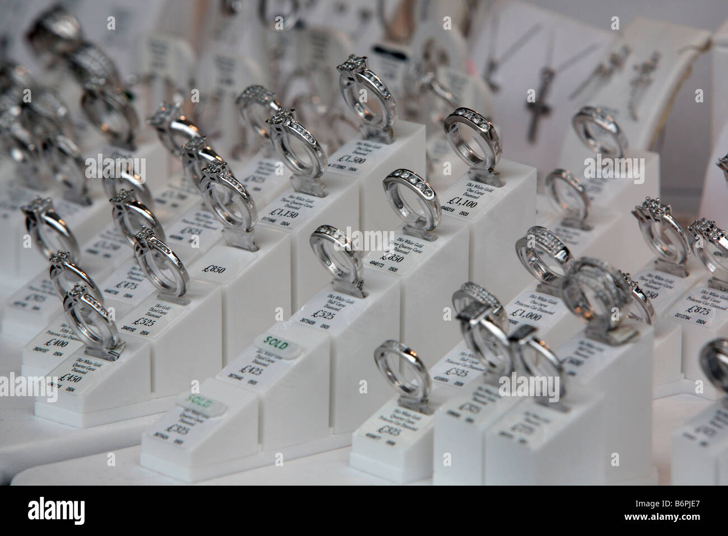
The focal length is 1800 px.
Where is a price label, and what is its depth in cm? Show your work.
Pixel: (330, 310)
Opposite edges: (290, 317), (365, 305)
Span in pixels = sqrt((365 - 290)^2 + (317 - 305)^2) = 76 px
Real span: about 2.0 cm
Distance = focal length * real span / span in pixels = 1800 * 2.0 / 76 = 47.4 cm
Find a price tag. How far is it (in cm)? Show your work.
Pixel: (261, 361)
Opposite edges: (220, 379), (296, 344)
Span in pixels = sqrt((296 - 220)^2 + (379 - 344)^2) = 84 px
Real span: about 2.1 cm
Distance = focal length * real span / span in pixels = 1800 * 2.1 / 84 = 45.0 cm
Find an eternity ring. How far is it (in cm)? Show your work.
Pixel: (228, 203)
Opposite edges: (210, 163), (252, 250)
Span in pixels = sqrt((252 - 210)^2 + (250 - 163)^2) = 97 px
Real span: about 2.6 cm
Distance = focal length * real span / span in pixels = 1800 * 2.6 / 97 = 48.2 cm
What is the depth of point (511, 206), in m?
0.478
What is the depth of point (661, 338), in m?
0.485
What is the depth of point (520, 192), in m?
0.480
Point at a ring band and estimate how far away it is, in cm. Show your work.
Pixel: (374, 87)
Opposite edges: (347, 58), (390, 142)
Span in pixels = sqrt((390 - 347)^2 + (142 - 58)^2) = 94 px
Real span: about 2.6 cm
Distance = focal length * real span / span in pixels = 1800 * 2.6 / 94 = 49.8 cm
